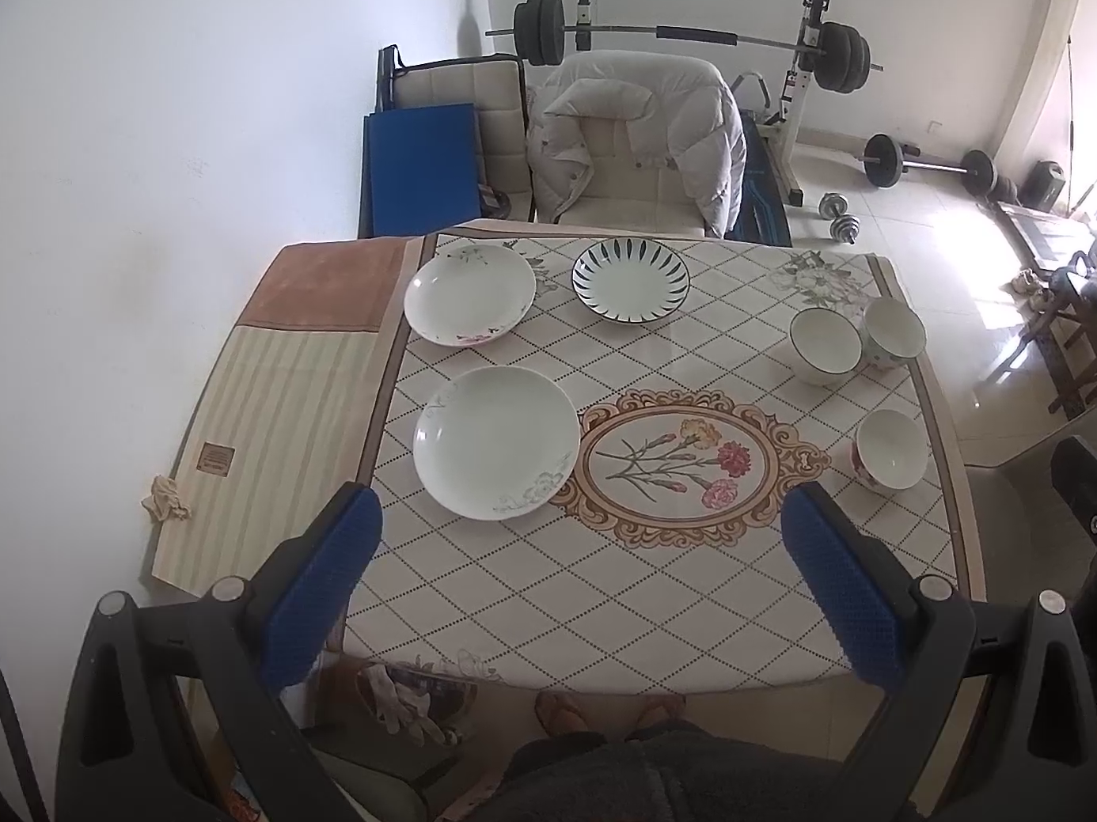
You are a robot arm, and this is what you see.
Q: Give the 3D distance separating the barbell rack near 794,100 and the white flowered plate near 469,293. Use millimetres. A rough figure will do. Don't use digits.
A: one thousand nine hundred six millimetres
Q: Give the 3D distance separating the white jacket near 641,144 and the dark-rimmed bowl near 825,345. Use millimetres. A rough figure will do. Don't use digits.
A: seven hundred eighty-six millimetres
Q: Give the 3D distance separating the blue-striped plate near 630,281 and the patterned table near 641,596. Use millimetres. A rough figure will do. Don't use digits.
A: four hundred fifty-nine millimetres
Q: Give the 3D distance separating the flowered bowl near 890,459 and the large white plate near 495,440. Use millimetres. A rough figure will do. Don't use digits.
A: five hundred twenty millimetres
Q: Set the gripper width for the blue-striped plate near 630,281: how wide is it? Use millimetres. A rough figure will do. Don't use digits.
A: one hundred eighty-four millimetres
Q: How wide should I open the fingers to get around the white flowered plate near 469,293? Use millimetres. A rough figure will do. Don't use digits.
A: two hundred six millimetres
